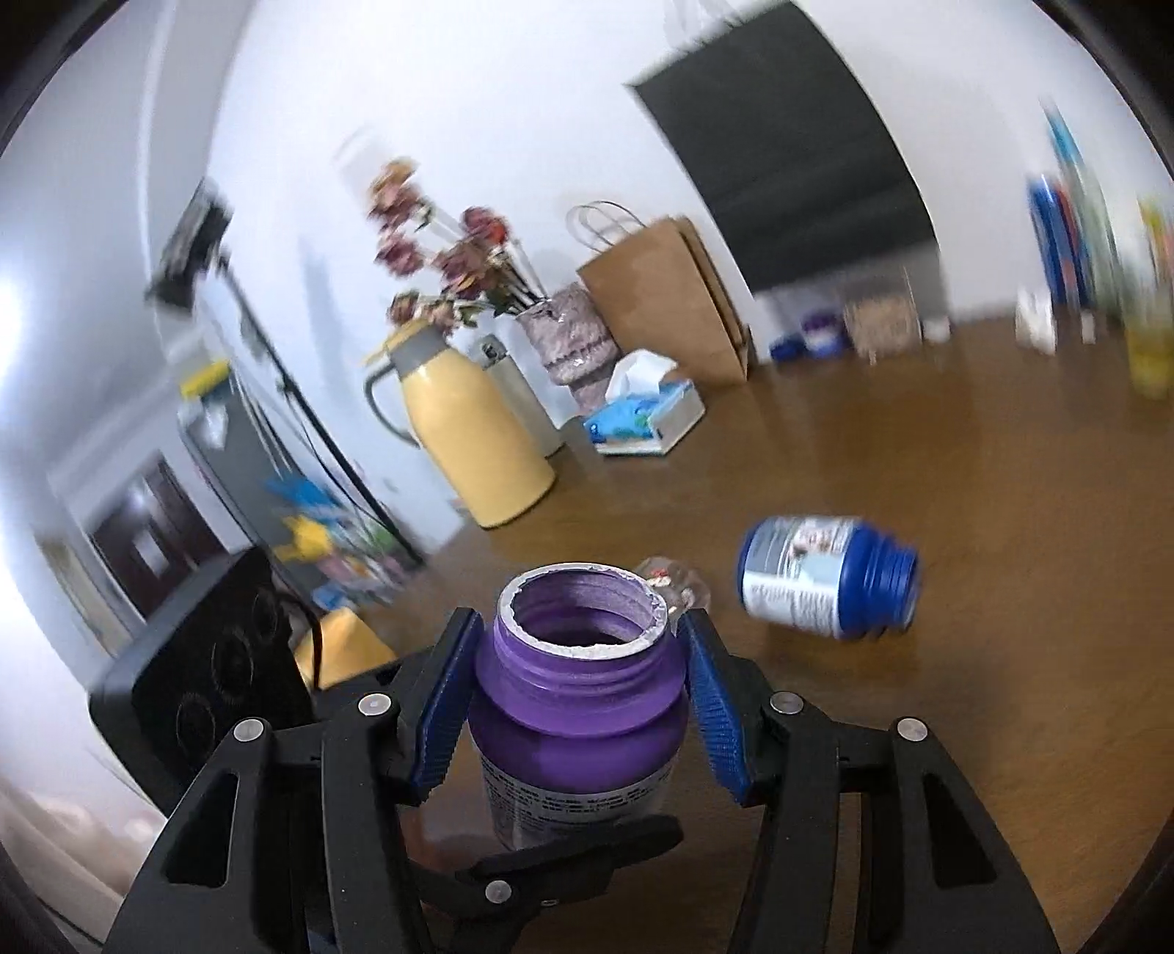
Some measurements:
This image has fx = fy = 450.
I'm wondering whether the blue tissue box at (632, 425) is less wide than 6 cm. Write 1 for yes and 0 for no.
0
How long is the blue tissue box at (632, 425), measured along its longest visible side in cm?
15.9
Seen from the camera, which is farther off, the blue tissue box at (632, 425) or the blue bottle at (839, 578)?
blue tissue box
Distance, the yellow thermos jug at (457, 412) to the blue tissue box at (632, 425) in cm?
22.9
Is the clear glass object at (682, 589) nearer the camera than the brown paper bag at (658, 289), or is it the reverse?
clear glass object
